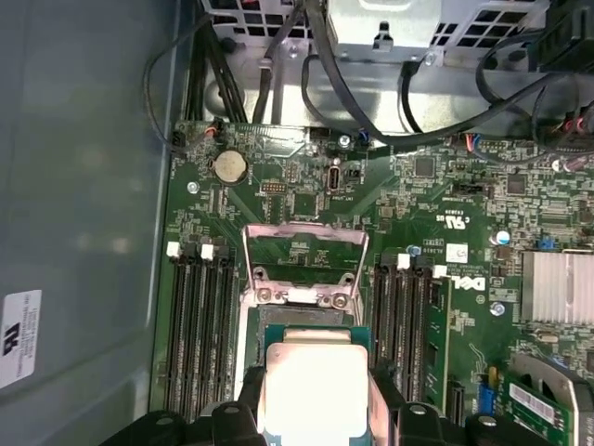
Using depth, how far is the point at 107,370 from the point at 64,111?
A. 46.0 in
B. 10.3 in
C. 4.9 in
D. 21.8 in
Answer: C. 4.9 in
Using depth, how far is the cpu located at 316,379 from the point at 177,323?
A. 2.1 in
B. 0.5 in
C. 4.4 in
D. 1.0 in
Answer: C. 4.4 in
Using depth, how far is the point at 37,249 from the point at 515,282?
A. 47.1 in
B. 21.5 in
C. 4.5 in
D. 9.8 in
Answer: D. 9.8 in
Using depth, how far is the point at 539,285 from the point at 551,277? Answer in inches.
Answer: 0.4 in.
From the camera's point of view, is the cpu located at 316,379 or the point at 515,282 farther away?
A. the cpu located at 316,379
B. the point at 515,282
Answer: B. the point at 515,282
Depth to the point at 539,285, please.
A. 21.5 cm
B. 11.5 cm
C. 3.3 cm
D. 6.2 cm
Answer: A. 21.5 cm
